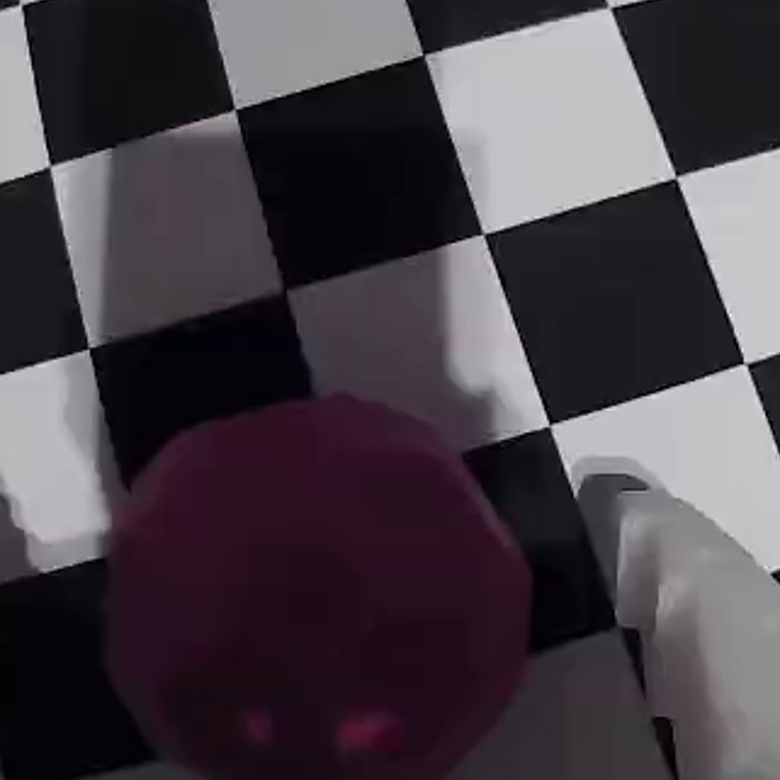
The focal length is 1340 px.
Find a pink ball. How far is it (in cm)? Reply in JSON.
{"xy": [319, 606], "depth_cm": 9.0}
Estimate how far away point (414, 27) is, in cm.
13.8
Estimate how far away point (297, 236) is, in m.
0.13
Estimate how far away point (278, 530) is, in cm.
9.1
